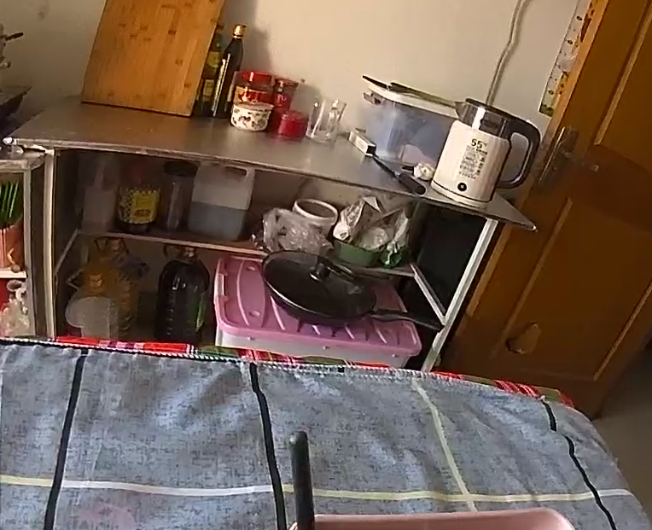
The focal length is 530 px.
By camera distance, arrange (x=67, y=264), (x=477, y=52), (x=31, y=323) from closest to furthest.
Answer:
1. (x=31, y=323)
2. (x=67, y=264)
3. (x=477, y=52)

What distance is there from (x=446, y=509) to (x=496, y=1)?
4.939ft

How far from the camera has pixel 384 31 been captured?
4.630 ft

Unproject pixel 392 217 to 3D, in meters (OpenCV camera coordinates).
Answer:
(0.191, -0.144, 1.539)

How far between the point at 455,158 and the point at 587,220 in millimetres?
506

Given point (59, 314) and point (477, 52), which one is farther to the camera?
point (477, 52)

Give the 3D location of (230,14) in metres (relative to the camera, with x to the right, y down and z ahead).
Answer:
(-0.251, -0.710, 1.318)

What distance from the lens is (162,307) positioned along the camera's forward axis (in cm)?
152.8

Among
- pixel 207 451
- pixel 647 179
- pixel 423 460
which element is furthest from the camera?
pixel 647 179

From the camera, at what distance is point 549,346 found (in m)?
1.607

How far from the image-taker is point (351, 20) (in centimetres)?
138.5

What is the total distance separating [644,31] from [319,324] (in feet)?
3.918

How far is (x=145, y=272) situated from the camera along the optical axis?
4.891ft

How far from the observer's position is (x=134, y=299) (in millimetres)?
1455

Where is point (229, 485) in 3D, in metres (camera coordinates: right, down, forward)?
(-0.071, 0.156, 0.350)

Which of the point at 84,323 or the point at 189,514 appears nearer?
the point at 189,514

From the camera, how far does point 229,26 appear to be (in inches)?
52.16

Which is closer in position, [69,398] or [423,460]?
[69,398]

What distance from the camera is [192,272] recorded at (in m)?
1.518

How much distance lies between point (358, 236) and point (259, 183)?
1.073 feet

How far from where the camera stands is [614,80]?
3.916 feet

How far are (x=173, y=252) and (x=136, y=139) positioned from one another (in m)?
0.506

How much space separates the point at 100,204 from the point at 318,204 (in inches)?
24.50
